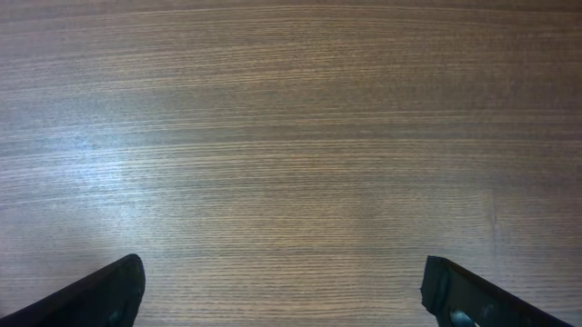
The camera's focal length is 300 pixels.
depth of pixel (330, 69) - 27.4cm.
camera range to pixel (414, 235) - 25.1cm.
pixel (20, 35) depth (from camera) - 29.2cm.
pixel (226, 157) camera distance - 26.7cm.
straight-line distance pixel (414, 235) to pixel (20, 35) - 42.2cm.
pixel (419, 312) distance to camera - 24.3cm.
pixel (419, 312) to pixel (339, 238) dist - 8.9cm.
